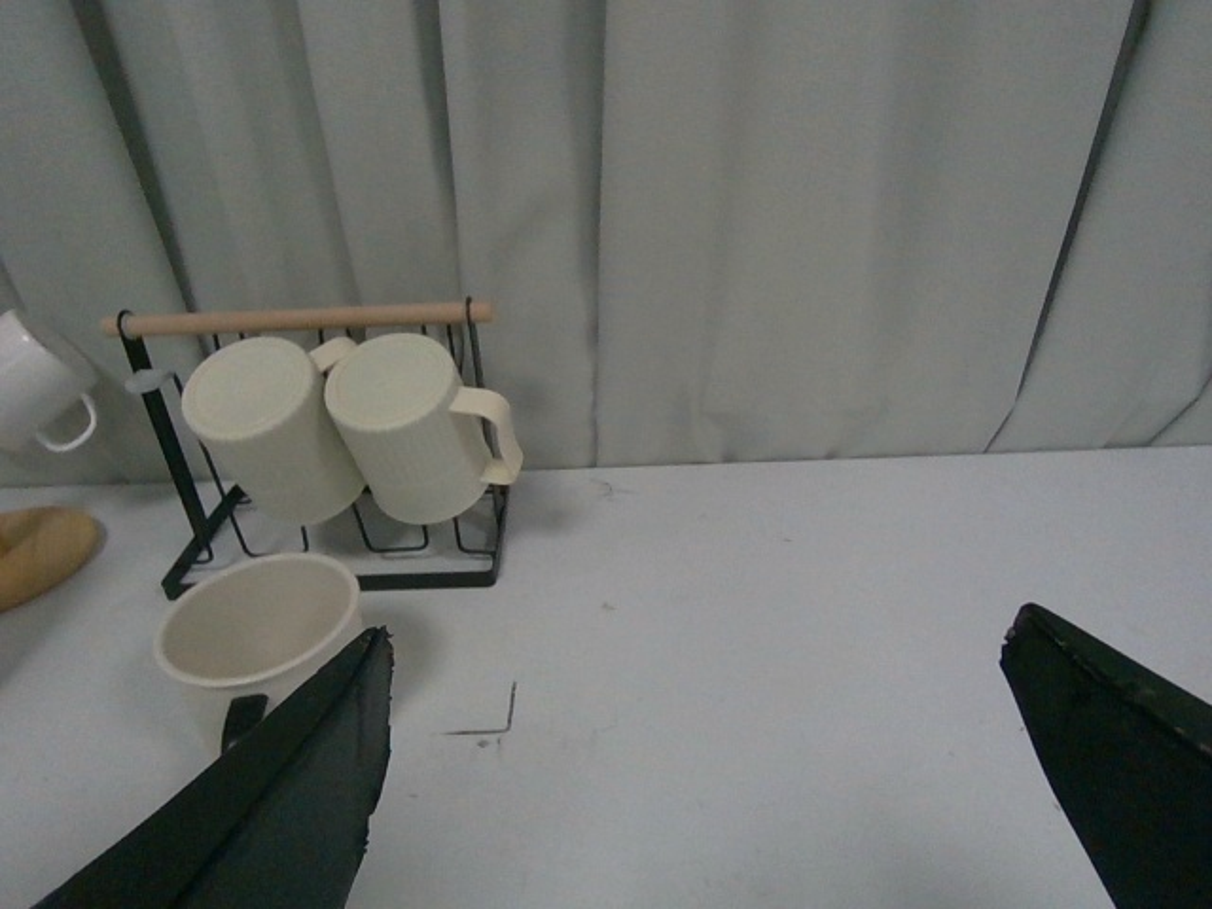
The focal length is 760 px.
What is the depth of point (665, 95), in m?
0.450
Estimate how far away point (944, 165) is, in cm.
48.8
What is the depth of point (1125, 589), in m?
0.495
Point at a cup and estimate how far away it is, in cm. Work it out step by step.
Location: (48, 377)
Endpoints: (48, 330), (48, 449)
Apparent size = 449 − 330 = 119 px
True size ≈ 8.1 cm
Depth = focal length × true size / apparent size = 760 × 8.1 / 119 = 51.7 cm
